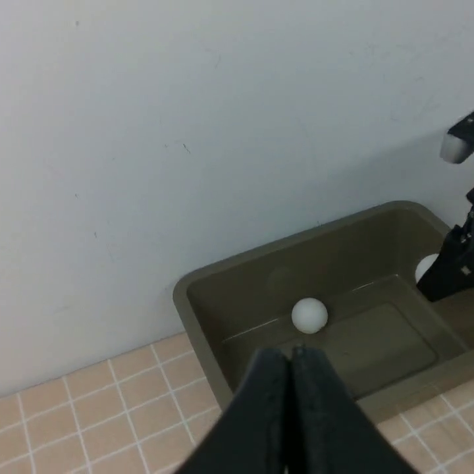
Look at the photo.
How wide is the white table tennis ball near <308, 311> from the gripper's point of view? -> 4.0 centimetres
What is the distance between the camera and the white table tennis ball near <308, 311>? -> 64.7 centimetres
